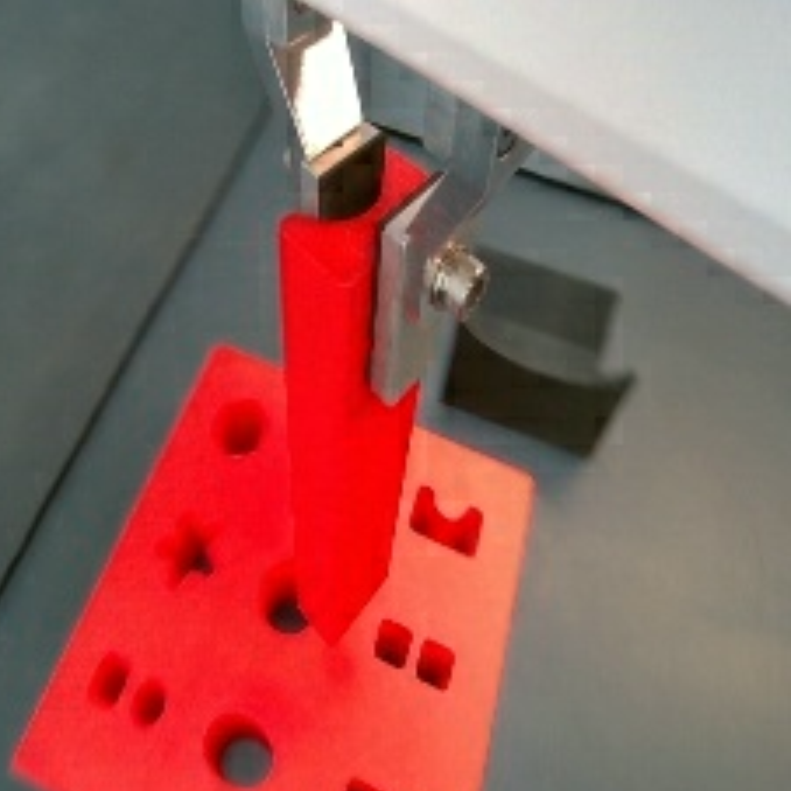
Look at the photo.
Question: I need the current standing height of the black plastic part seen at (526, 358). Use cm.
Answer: 6.2

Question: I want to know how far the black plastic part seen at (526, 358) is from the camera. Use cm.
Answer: 44.8

